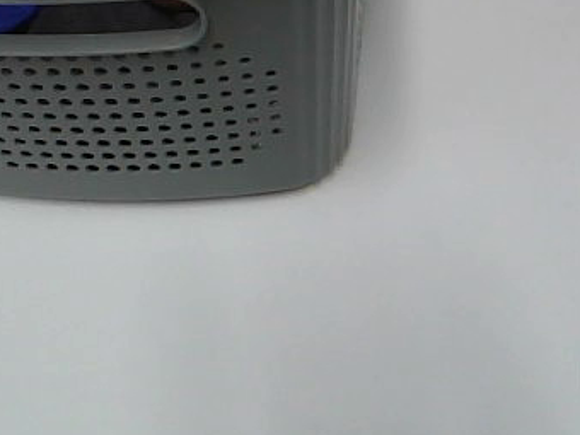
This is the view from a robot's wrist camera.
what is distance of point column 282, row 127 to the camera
0.380 meters.
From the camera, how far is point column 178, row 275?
0.415 meters.
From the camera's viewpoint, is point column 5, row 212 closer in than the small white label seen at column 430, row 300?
No small white label in view, so I can't say.
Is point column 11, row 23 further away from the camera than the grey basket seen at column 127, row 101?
Yes.
